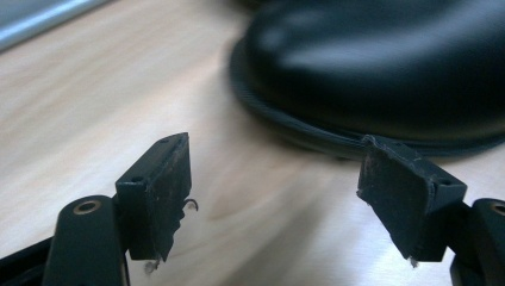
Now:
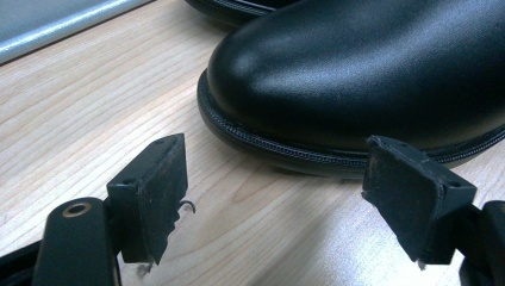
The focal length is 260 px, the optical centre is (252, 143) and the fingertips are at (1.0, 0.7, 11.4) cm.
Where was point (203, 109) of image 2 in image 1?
[232, 80]
